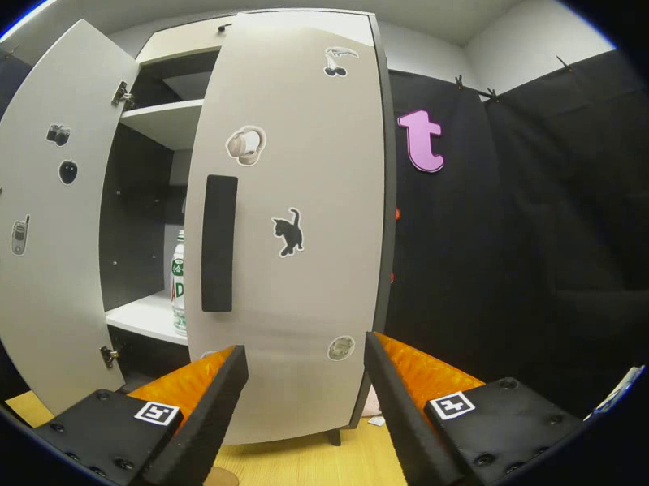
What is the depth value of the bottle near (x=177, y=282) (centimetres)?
37.8 cm
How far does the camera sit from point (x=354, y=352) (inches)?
15.0 in
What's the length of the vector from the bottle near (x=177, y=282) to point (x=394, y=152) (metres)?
0.429 m
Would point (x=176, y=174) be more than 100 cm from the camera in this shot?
nope
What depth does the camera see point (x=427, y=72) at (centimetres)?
142.4 cm
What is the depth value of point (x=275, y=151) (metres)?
0.342 m
